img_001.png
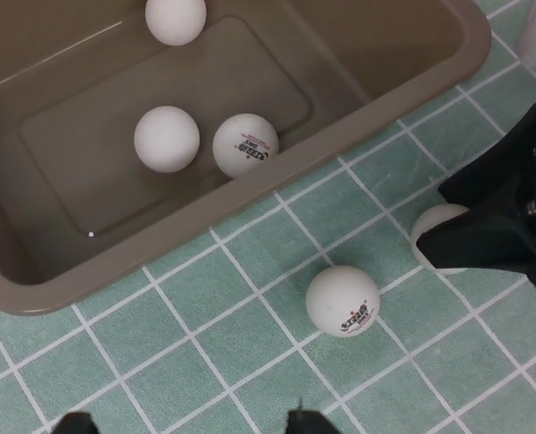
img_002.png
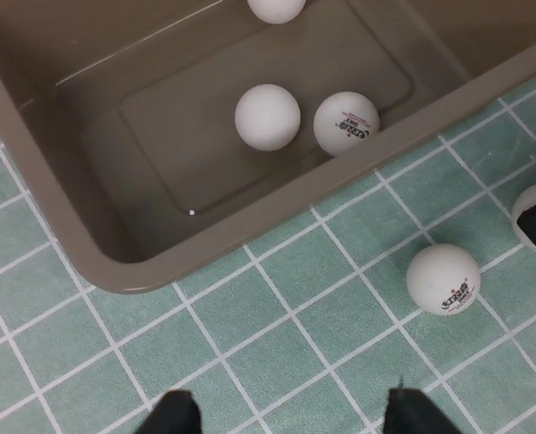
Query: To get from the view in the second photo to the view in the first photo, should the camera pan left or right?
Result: right
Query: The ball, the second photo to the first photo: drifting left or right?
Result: left
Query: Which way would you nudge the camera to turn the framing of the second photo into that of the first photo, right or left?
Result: right
